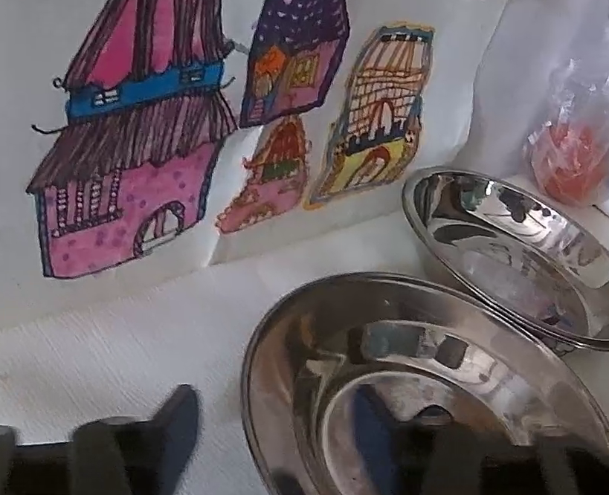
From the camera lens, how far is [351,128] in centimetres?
27.2

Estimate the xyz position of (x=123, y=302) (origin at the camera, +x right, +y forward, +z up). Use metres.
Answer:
(-0.072, 0.214, -0.022)

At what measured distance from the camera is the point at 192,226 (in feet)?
0.77

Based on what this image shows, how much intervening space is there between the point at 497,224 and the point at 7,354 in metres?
0.30

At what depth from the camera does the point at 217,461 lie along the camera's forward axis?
0.555 ft

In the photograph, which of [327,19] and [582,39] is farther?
[582,39]

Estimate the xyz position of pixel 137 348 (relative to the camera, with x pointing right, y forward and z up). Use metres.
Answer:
(-0.062, 0.197, -0.037)

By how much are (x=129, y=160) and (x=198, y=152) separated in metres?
0.03

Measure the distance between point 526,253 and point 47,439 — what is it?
298 millimetres

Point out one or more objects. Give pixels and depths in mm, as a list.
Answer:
- shallow round steel plate (419,361): 224 mm

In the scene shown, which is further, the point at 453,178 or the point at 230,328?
the point at 453,178

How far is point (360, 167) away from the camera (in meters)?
0.29

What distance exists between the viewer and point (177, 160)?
0.671ft

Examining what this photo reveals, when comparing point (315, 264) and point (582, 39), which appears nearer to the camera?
point (315, 264)

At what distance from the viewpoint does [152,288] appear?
8.93 inches

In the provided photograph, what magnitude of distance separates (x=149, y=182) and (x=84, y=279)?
0.150 ft

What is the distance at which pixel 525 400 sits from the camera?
0.22 m

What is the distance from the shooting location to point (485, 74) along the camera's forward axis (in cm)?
35.9
